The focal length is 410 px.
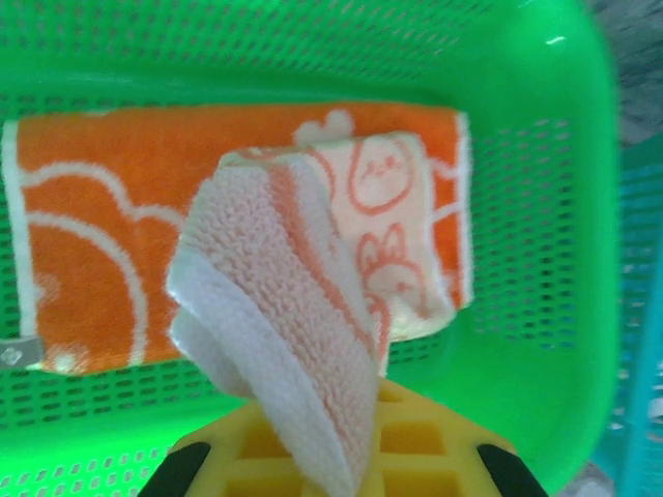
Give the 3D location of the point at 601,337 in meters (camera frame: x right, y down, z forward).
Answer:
(0.141, 0.047, 0.214)

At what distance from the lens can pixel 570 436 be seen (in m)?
0.21

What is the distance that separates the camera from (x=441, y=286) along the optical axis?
23.5cm

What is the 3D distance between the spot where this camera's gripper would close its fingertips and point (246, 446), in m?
0.03

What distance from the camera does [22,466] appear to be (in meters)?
0.20

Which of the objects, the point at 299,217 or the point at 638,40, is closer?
the point at 299,217

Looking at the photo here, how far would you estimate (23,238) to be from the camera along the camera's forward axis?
0.604ft

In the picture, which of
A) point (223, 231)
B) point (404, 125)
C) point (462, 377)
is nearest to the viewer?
point (223, 231)

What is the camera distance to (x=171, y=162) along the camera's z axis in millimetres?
208

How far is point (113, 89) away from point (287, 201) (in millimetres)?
199

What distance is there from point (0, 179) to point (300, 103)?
15.6cm

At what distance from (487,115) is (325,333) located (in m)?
0.23

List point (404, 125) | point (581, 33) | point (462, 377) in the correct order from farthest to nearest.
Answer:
point (462, 377) > point (404, 125) > point (581, 33)

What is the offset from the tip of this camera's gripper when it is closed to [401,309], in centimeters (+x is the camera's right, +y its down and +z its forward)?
(3.4, -0.2, 13.1)

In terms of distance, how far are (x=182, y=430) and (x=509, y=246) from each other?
8.68 inches

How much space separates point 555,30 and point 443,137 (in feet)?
0.26

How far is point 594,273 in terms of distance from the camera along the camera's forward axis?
21.4 cm

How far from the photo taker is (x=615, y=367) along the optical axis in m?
0.21

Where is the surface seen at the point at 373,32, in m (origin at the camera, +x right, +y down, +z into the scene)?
(0.019, -0.111, 0.206)

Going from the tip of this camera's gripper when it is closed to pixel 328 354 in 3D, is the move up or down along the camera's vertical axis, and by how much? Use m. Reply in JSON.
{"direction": "up", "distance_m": 0.019}

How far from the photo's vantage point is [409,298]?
22.9 cm

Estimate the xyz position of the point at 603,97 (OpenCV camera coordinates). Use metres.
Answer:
(0.138, -0.078, 0.208)

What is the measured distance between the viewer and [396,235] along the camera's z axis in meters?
0.23

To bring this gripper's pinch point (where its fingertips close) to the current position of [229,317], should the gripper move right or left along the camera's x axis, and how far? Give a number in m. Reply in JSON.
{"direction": "left", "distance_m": 0.016}

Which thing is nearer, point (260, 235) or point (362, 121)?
point (260, 235)

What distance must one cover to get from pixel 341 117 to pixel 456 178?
3.17 inches

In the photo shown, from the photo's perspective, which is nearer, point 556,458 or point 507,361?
point 556,458
